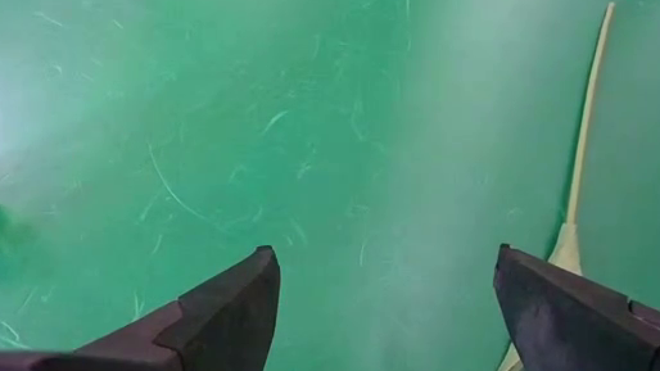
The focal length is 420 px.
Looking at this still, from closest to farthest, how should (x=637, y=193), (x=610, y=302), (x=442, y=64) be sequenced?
(x=610, y=302) < (x=637, y=193) < (x=442, y=64)

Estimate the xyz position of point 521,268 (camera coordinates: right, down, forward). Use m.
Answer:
(0.043, 0.018, 0.089)

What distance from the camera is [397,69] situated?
28.4cm

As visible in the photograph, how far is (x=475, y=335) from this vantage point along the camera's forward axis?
210 millimetres

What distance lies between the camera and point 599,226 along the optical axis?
0.233 meters

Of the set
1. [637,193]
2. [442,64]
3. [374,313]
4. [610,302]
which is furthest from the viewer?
[442,64]

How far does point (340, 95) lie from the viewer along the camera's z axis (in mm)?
275

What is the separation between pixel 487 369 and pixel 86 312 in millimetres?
208

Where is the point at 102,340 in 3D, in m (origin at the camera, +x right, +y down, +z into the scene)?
(-0.033, 0.023, 0.062)

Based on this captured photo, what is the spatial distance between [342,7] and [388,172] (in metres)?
0.140

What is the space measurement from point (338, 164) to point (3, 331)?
196 millimetres

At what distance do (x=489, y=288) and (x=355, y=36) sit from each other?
0.629 feet

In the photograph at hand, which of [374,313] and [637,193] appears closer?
[374,313]

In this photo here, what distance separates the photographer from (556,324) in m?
0.077

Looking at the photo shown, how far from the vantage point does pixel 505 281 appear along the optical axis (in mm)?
98

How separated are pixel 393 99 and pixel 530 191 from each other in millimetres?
104

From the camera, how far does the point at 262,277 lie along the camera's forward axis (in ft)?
0.290

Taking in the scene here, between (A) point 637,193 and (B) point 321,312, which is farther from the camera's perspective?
(A) point 637,193

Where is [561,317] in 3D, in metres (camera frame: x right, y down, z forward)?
(0.044, 0.025, 0.075)

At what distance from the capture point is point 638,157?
0.252 m

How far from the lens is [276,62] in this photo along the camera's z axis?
0.288 metres

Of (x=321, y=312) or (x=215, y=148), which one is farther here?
(x=215, y=148)

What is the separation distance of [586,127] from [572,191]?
0.051 m
